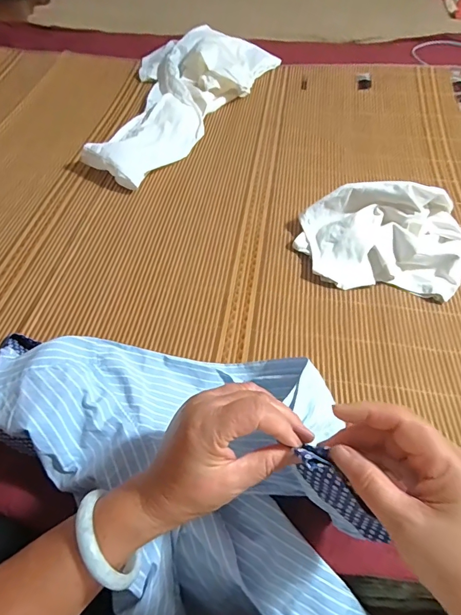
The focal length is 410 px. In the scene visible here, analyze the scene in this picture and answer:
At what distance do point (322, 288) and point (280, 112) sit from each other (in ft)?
1.76

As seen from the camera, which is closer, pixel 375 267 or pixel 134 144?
pixel 375 267

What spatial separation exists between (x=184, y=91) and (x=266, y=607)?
0.96m

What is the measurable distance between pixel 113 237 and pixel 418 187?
48.7cm

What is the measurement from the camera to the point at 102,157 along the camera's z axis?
723mm

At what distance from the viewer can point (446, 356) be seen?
0.53m

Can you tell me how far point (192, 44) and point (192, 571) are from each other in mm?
1103

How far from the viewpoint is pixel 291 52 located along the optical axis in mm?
1116

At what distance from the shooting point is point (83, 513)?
31.0 centimetres

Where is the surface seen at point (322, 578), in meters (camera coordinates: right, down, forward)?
(0.087, 0.259, 0.387)

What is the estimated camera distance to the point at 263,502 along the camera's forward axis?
39.5 cm

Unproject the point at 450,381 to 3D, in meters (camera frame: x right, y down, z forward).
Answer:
(0.273, 0.092, 0.504)

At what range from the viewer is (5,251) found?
2.103ft

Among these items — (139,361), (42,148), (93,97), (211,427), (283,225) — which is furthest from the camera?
(93,97)

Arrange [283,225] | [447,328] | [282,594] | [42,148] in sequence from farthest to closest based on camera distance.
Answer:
[42,148] → [283,225] → [447,328] → [282,594]

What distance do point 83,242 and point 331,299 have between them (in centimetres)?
41.0

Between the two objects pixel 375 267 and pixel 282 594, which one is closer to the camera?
pixel 282 594

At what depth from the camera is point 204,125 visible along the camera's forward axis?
0.88 m

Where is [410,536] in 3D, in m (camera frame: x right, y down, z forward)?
(0.110, 0.140, 0.248)

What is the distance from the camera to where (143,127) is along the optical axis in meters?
0.82

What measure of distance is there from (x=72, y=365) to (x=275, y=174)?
543mm

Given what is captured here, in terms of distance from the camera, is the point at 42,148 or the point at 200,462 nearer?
the point at 200,462

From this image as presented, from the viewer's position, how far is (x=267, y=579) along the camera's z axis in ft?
1.26
